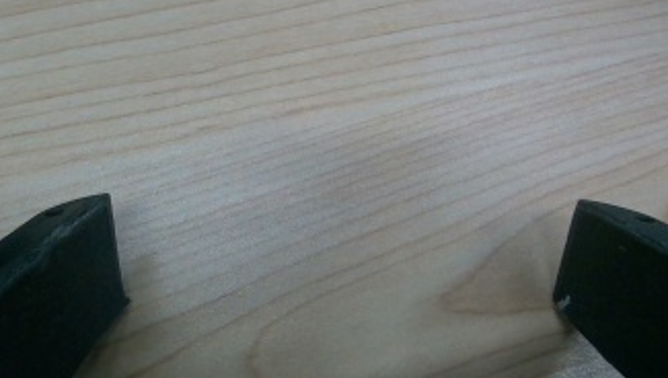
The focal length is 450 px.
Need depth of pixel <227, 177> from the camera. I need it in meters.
0.107 meters
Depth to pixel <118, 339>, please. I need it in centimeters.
8.8 centimeters
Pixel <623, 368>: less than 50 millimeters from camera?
no
